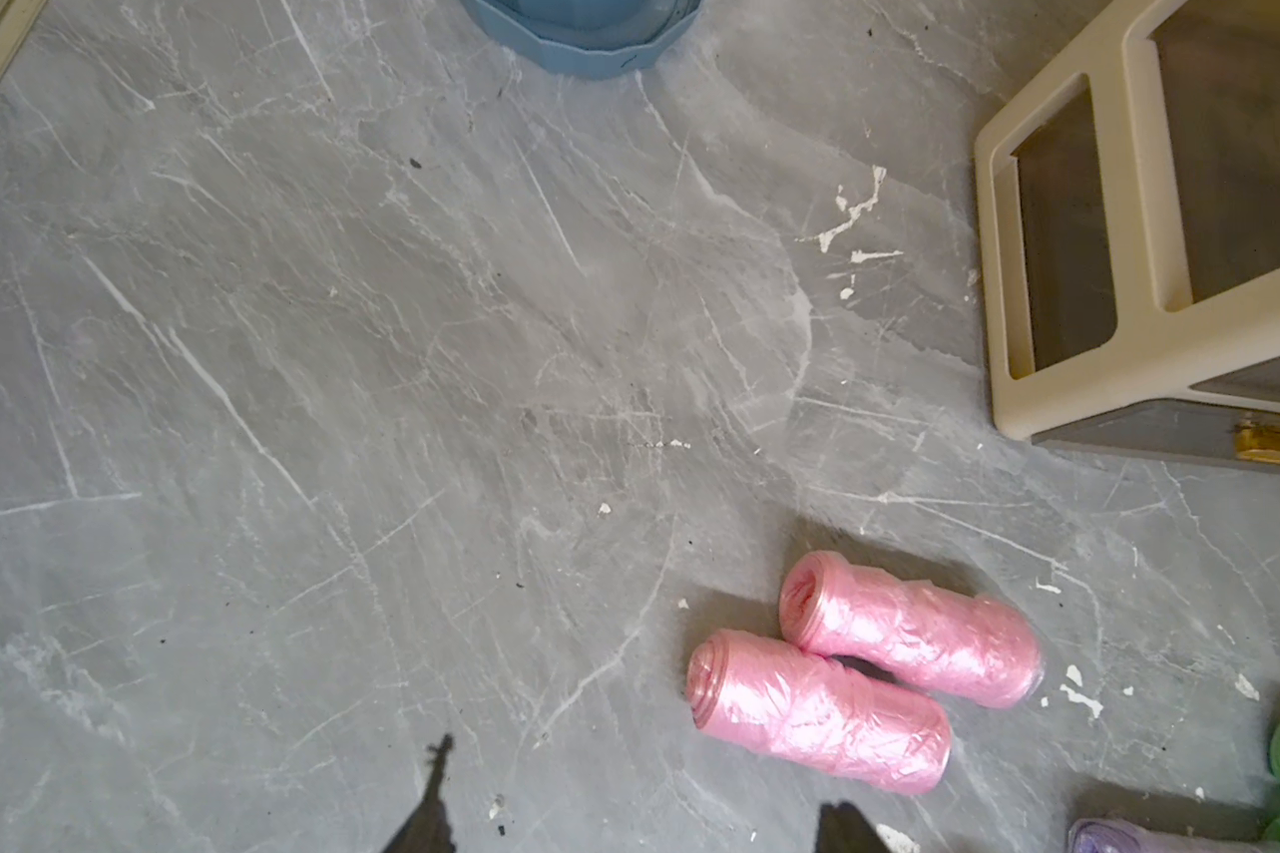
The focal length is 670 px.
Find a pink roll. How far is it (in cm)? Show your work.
Pixel: (776, 701)
Edges: (688, 669), (947, 756)
Span in the image = sqrt((947 - 688)^2 + (756 - 669)^2) = 273 px
Actual span ≈ 10.4 cm
Distance = focal length * actual span / span in the image = 670 * 10.4 / 273 = 25.5 cm
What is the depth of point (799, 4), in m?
0.355
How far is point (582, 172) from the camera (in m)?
0.308
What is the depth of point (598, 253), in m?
0.303
